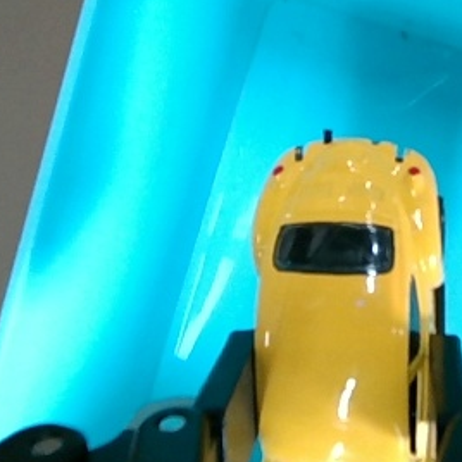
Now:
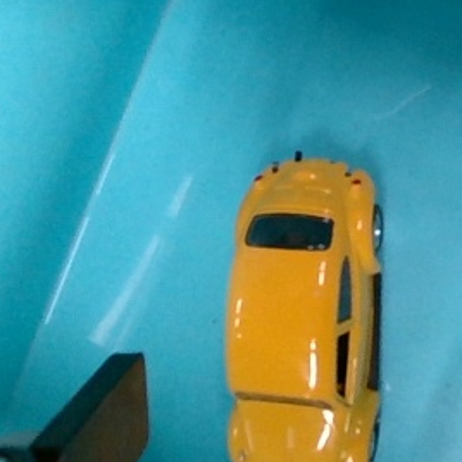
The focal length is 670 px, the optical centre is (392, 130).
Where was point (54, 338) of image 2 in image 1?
[174, 364]
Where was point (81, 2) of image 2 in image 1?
[183, 100]
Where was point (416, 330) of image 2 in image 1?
out of view
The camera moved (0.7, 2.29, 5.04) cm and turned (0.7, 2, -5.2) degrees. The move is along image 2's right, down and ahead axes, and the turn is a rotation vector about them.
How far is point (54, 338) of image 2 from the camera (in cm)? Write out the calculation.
Same point in image 1: (174, 364)
Lens distortion: small
Corrected for the turn = (174, 364) rotated by (-0.7, -2, 5.2) degrees = (126, 354)
Parallax in x = 126 - 54 = 72 px
Pixels from centre = 126 - 392 = -266 px
Depth = (focal length × move right - pixels from centre × move ahead) / parallax = (670 × 0.7 - (-266) × 5.04) / 72 = (469 - (-1340.64)) / 72 = 1809.64 / 72 = 25.1 cm
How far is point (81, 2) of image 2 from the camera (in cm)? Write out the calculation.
Same point in image 1: (183, 100)
Lens distortion: small
Corrected for the turn = (183, 100) rotated by (-0.7, -2, 5.2) degrees = (160, 88)
Parallax in y = 88 - 2 = 86 px
Pixels from centre = 88 - 130 = -42 px
Depth = (focal length × move down - pixels from centre × move ahead) / parallax = (670 × 2.29 - (-42) × 5.04) / 86 = (1534.3 - (-211.68)) / 86 = 1745.98 / 86 = 20.3 cm
